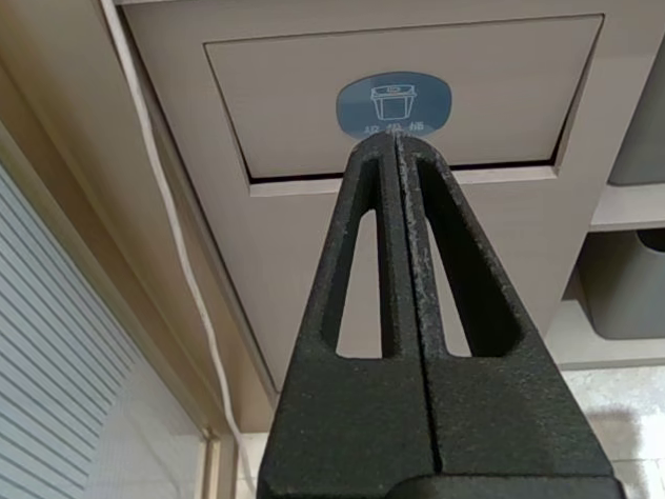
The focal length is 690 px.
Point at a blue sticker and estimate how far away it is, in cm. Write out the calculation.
Location: (393, 99)
Opposite edges: (336, 107), (450, 101)
Size in the image = √((450 - 336)² + (107 - 101)²) = 114 px
Real size ≈ 10.0 cm
Depth = focal length × real size / size in the image = 690 × 10.0 / 114 = 60.5 cm
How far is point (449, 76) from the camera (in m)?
0.568
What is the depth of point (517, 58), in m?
0.552
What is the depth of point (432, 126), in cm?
62.9
